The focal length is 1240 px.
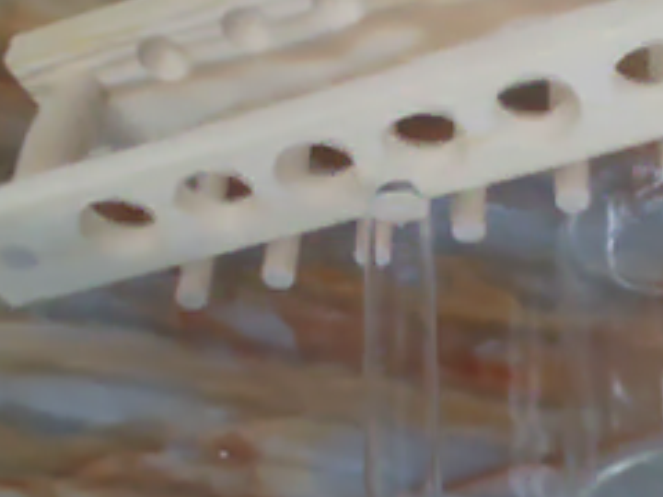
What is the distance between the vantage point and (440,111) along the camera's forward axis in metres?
0.30

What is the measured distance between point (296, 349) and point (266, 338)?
0.043 feet

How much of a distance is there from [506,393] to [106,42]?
229 mm

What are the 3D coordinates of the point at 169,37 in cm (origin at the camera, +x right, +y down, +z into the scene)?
(-4.8, -6.3, 37.8)

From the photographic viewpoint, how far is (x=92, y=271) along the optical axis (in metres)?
0.35

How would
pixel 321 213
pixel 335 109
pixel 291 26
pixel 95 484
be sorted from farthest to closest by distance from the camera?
pixel 95 484, pixel 291 26, pixel 321 213, pixel 335 109

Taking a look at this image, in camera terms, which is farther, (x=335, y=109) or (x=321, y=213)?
(x=321, y=213)

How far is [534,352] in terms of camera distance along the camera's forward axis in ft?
1.62

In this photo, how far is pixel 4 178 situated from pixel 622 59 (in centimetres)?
23.9

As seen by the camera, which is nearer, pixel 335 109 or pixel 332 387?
pixel 335 109

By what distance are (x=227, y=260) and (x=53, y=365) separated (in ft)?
0.34

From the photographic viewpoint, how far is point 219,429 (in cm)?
54.8

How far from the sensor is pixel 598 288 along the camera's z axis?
394mm

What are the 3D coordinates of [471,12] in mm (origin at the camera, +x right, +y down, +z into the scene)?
(40, -68, 360)

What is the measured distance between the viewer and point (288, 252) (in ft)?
1.17

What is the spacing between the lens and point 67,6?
15.17 inches

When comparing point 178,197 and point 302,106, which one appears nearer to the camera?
point 302,106

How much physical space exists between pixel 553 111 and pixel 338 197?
0.06 meters

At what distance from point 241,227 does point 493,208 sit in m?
0.13

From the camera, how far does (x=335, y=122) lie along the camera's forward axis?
0.990 feet

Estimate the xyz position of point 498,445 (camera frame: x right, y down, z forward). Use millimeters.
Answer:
(74, 87, 545)

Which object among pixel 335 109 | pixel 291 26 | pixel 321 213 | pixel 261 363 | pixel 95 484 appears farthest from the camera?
pixel 95 484

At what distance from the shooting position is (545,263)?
1.489 ft
